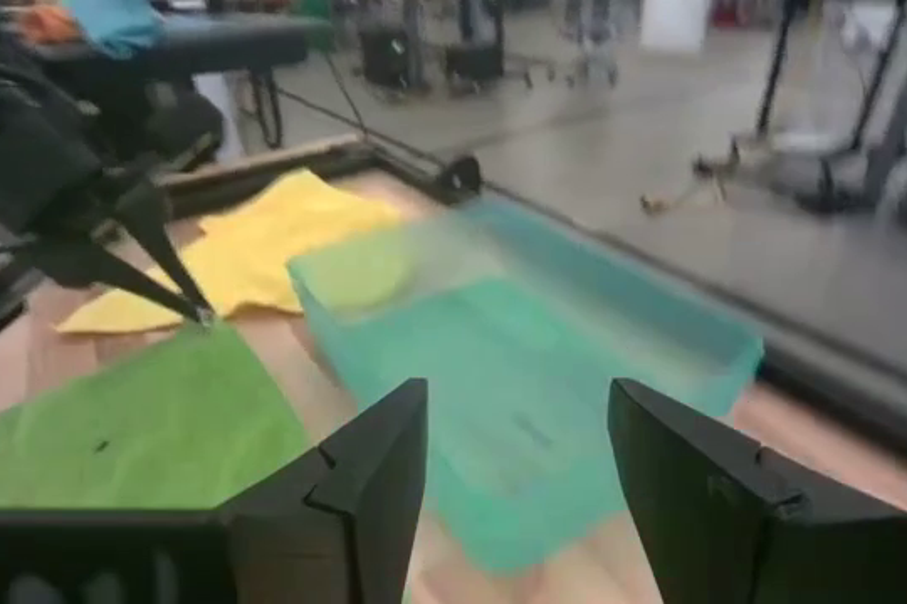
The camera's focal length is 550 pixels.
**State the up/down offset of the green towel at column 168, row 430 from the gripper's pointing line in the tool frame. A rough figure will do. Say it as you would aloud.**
Thirteen centimetres down.

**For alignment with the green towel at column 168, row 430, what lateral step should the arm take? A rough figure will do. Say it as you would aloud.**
Nineteen centimetres left.

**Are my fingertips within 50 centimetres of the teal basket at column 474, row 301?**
Yes.

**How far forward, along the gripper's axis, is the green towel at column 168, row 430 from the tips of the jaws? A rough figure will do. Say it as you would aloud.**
Eighteen centimetres.

